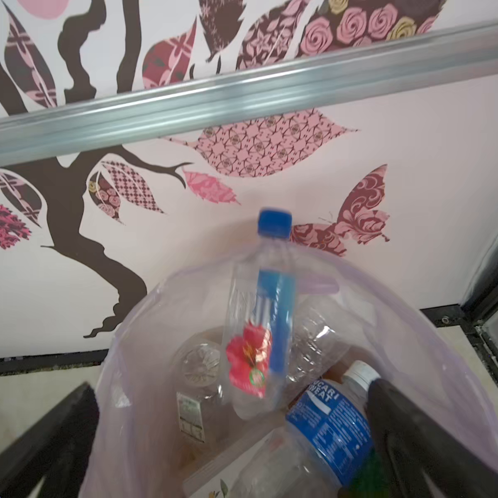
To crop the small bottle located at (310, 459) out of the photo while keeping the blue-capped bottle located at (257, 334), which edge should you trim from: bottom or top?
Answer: Bottom.
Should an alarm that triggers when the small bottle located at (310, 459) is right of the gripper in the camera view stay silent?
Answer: No.
